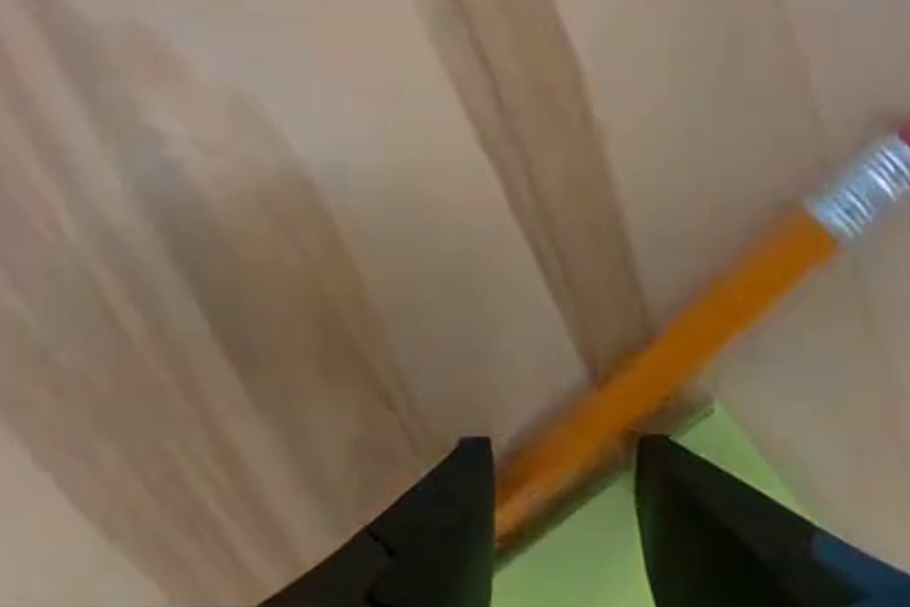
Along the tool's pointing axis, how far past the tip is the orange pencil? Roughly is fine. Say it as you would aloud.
Nine millimetres.
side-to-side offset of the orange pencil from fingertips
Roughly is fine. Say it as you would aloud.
Two millimetres to the left.
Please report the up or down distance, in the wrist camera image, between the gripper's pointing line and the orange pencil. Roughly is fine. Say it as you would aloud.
Six millimetres down.
